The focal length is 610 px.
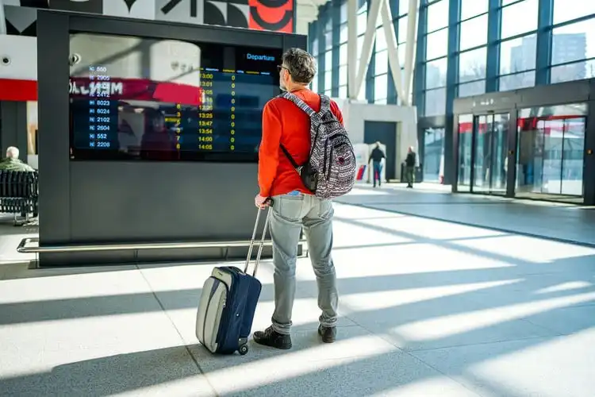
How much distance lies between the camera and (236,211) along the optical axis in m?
7.00

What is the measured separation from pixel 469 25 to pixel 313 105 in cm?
2471

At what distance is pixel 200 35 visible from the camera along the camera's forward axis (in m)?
6.71

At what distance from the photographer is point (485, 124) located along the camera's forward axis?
19.7 meters

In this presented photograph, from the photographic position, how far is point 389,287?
222 inches

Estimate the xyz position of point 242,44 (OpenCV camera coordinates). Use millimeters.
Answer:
(-616, -1723, 6836)

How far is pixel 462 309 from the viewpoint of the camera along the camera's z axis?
483cm

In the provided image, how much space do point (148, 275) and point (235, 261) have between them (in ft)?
3.71

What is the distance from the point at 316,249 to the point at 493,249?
4.84 meters

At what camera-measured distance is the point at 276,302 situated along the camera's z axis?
3754 millimetres

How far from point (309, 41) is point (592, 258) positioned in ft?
125

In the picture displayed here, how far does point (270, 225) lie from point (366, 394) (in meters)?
1.20

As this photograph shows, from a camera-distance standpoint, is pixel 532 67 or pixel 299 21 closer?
pixel 532 67

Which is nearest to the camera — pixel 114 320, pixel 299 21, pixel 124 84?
pixel 114 320

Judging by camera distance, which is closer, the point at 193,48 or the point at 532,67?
the point at 193,48

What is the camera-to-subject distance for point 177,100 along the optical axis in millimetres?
6629

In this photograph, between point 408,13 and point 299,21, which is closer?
point 408,13

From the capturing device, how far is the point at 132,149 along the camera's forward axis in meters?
6.56

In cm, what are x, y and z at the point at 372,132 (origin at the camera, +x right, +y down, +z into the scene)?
(352, -307, 2872)

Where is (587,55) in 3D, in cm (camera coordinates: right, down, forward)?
(952, -468, 2009)

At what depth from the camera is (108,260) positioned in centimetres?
650

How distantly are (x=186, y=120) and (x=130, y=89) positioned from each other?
667 millimetres

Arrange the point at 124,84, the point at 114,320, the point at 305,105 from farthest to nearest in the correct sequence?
1. the point at 124,84
2. the point at 114,320
3. the point at 305,105
